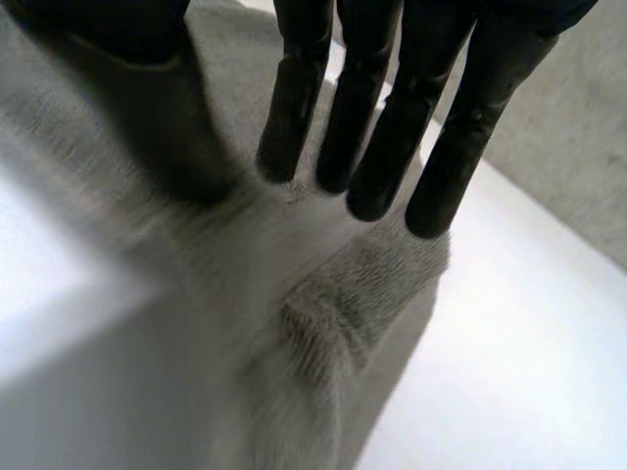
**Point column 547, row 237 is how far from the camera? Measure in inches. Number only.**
19.2

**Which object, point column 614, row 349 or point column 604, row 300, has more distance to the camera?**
point column 604, row 300

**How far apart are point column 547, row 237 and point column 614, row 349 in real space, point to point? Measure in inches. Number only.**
7.0

